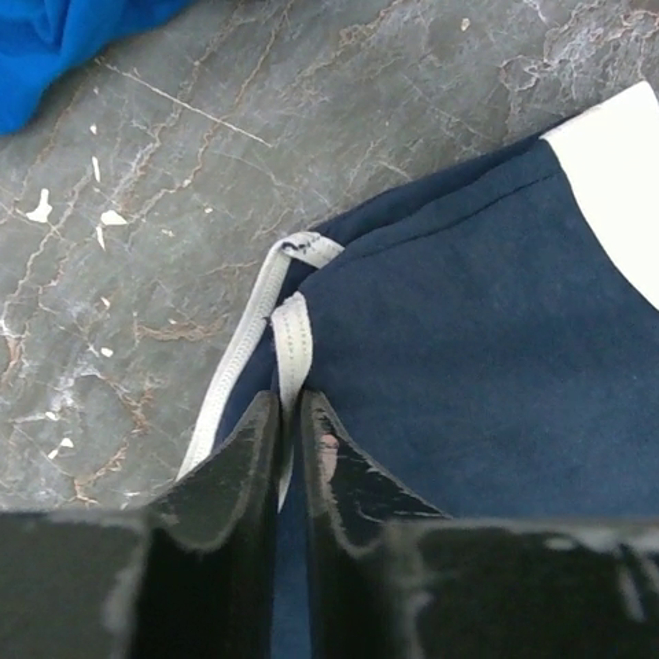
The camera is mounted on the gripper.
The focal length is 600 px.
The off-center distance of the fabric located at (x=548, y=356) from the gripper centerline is 68 mm to the right.
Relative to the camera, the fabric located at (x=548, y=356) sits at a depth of 155 mm.
